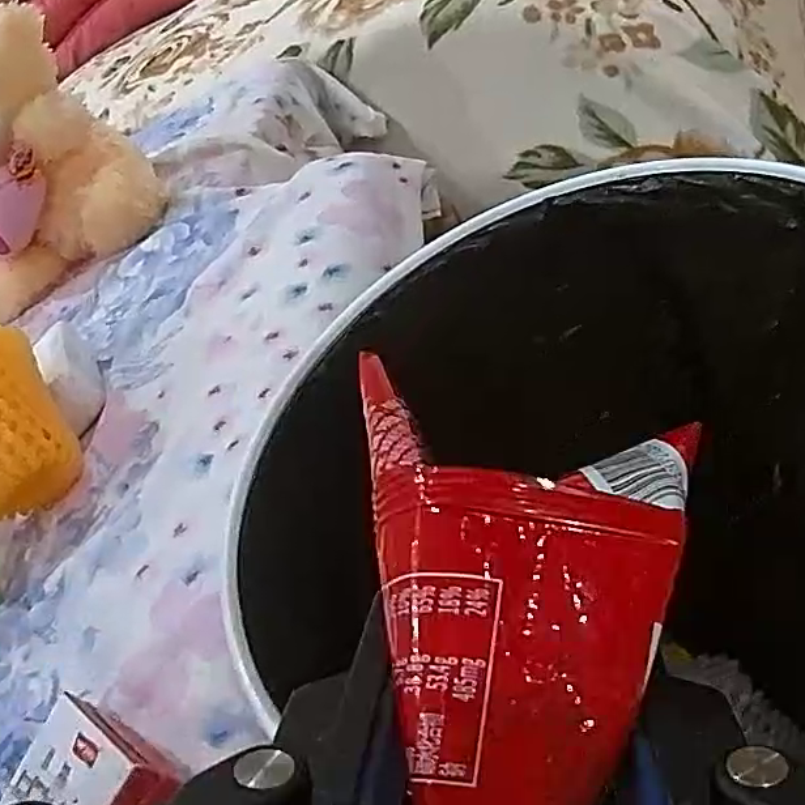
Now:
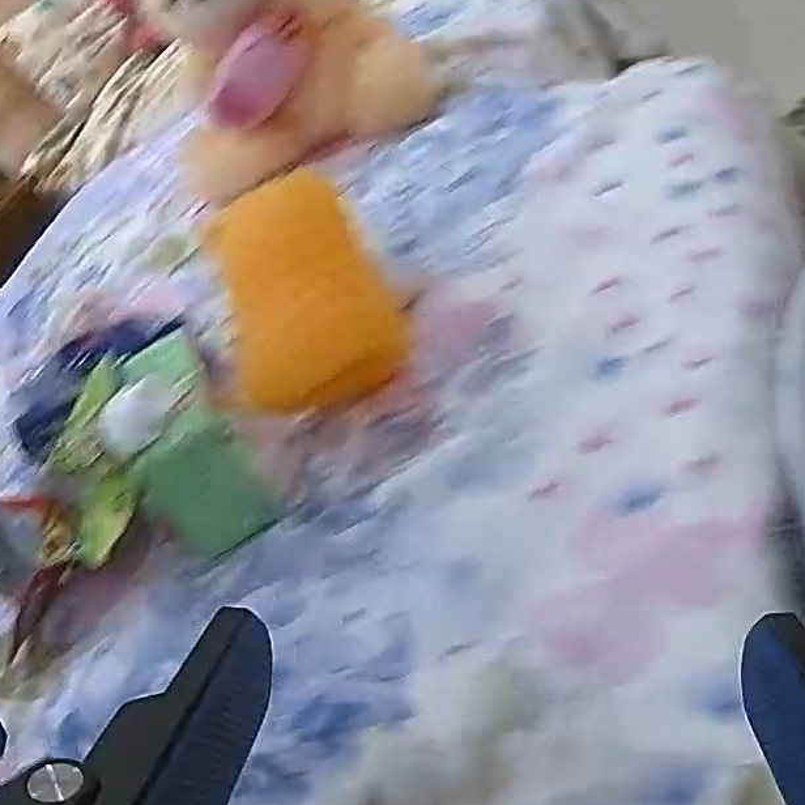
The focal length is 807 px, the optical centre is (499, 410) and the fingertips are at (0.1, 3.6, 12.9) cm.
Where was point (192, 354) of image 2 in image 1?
out of view
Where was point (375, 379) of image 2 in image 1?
[63, 484]
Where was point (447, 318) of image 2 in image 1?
[116, 427]
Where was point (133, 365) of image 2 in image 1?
out of view
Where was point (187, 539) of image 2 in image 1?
out of view
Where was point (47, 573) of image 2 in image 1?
out of view
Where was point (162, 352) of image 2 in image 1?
out of view
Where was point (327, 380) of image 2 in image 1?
[14, 493]
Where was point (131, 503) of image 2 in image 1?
out of view
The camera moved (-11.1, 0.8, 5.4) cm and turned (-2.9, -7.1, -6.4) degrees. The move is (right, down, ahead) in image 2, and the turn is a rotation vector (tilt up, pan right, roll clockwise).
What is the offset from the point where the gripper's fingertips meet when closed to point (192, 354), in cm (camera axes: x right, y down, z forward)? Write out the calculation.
Match in image 1: out of view, so can't triangulate
Depth ~ 29.4 cm
Right of the camera ~ -11.8 cm
Down from the camera ~ -2.1 cm
From the fingertips = (right, down, depth) - fingertips = (-11.8, -2.1, 29.4) - (0.1, 3.6, 12.9) = (-11.9, -5.7, 16.5) cm
If I closed now, would that point be between the fingertips? no
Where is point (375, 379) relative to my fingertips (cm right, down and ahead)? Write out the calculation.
Match in image 1: (63, 484)
Lens distortion: too large to triangulate
Depth ~ 28.5 cm
Right of the camera = (x - centre x) * depth / focal length = (375 - 499) * 28.5 / 807 = -4.4 cm
Down from the camera = (y - centre y) * depth / focal length = (379 - 410) * 28.5 / 807 = -1.1 cm
From the fingertips = (right, down, depth) - fingertips = (-4.4, -1.1, 28.5) - (0.1, 3.6, 12.9) = (-4.5, -4.7, 15.6) cm
If I closed now, would that point be between the fingertips? no
